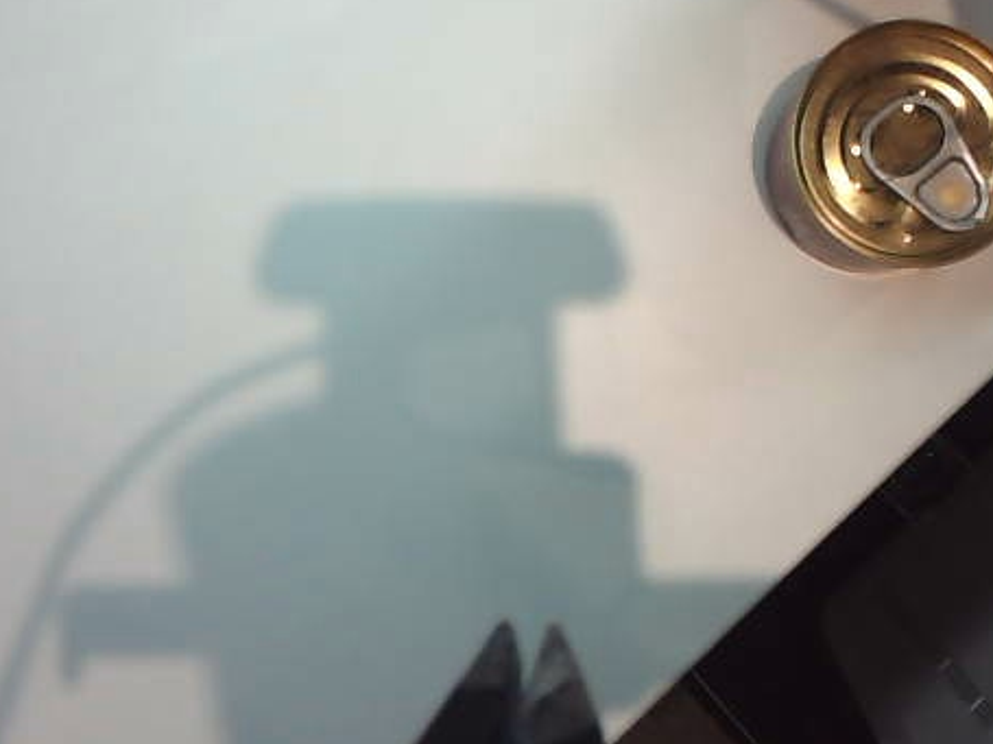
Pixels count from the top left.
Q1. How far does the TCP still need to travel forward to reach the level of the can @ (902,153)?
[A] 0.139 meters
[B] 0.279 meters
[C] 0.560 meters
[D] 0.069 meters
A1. [A] 0.139 meters

